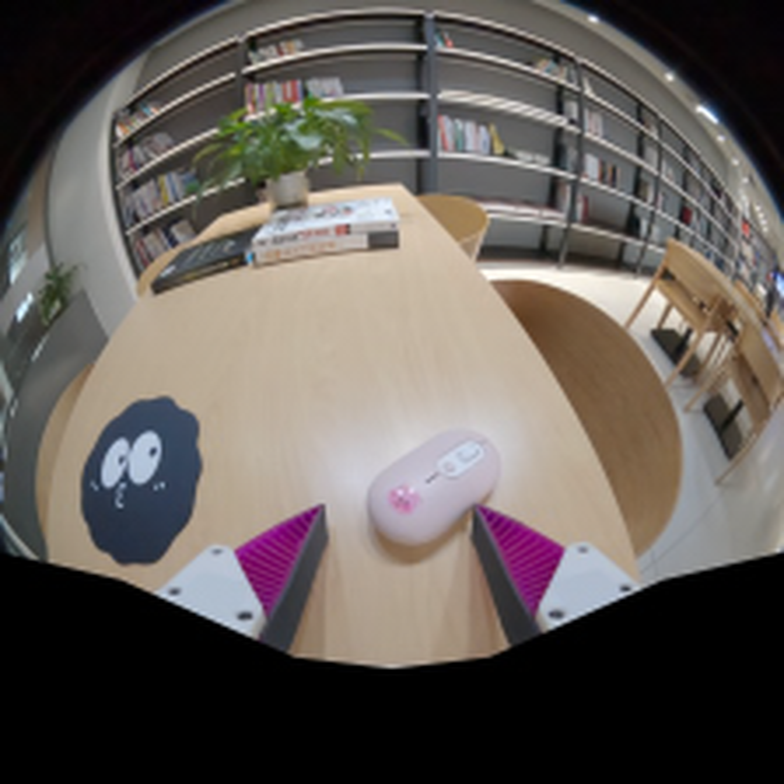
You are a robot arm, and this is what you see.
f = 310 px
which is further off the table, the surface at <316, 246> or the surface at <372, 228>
the surface at <372, 228>
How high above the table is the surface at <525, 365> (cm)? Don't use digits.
zero centimetres
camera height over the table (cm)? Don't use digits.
twenty-one centimetres
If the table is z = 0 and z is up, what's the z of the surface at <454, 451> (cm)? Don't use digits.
three centimetres
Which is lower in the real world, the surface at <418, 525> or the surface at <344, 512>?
the surface at <344, 512>
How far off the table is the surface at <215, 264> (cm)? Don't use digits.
two centimetres
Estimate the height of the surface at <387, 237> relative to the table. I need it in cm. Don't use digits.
two centimetres
